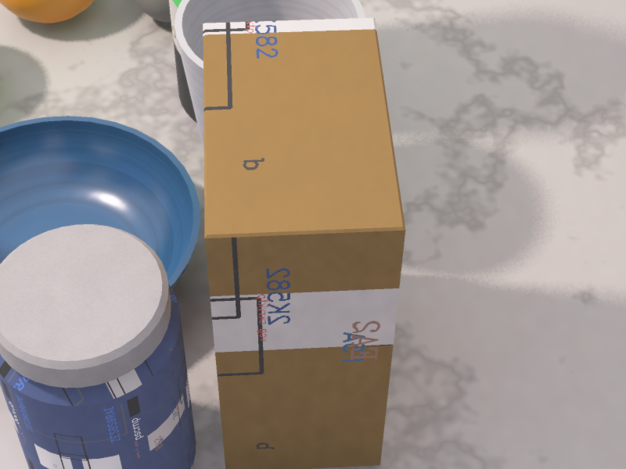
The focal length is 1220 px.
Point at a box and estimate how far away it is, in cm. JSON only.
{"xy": [300, 240], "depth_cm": 38.7}
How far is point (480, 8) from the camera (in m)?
0.69
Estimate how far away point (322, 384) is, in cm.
45.3
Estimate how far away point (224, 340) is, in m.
0.43
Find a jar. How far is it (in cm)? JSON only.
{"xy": [94, 353], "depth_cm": 40.0}
